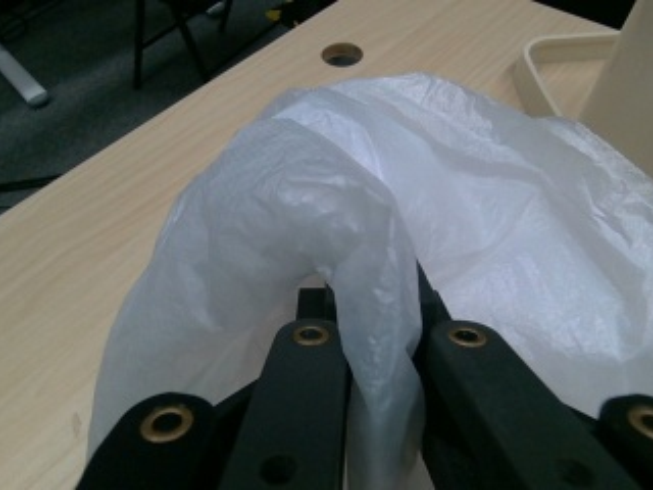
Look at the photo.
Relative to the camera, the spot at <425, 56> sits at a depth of 20.3 inches.
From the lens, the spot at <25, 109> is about 57.9 inches away.
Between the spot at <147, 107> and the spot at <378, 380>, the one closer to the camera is the spot at <378, 380>.
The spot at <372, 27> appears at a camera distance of 21.8 inches.
